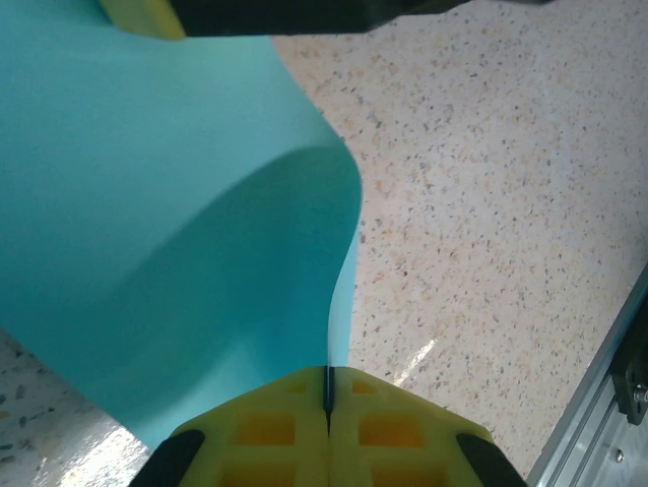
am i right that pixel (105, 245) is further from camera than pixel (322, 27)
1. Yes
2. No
1. Yes

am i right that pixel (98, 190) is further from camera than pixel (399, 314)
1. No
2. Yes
1. No

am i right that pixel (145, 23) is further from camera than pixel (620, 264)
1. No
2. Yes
1. No

